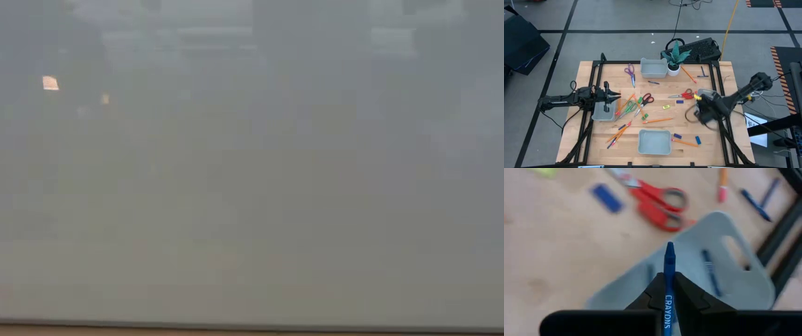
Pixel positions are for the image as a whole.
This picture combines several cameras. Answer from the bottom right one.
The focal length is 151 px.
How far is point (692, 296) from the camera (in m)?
0.069
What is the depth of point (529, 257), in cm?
19.4
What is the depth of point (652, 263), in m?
0.236
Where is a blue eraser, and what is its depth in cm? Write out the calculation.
Pixel: (607, 196)
Edge pixels: (595, 185), (619, 211)
Size in the image = √((619 − 595)² + (211 − 185)²) = 35 px
True size ≈ 5.3 cm
Depth = focal length × true size ÷ size in the image = 151 × 5.3 ÷ 35 = 22.9 cm
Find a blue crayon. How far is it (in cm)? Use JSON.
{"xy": [669, 259], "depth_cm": 9.8}
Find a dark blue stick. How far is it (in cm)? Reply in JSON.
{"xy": [711, 273], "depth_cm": 26.2}
